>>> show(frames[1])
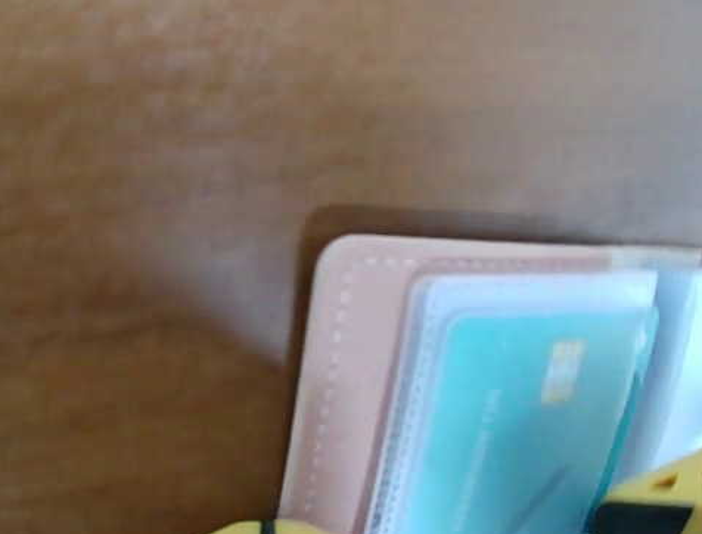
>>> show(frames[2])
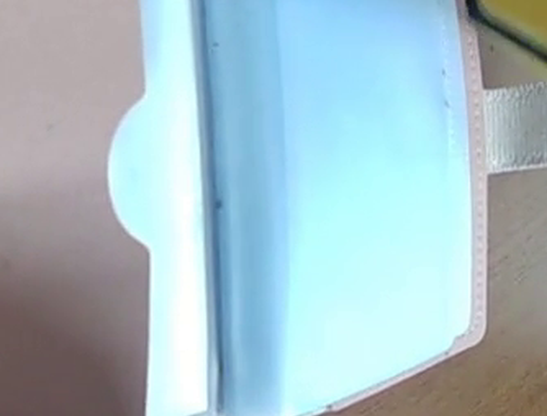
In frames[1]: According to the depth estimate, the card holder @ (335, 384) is 8.7 cm from the camera.
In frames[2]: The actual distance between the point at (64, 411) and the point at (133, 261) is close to 2.5 cm.
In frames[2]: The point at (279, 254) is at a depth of 11.4 cm.
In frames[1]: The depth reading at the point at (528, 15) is 9.3 cm.
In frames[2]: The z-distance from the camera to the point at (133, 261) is 10.2 cm.
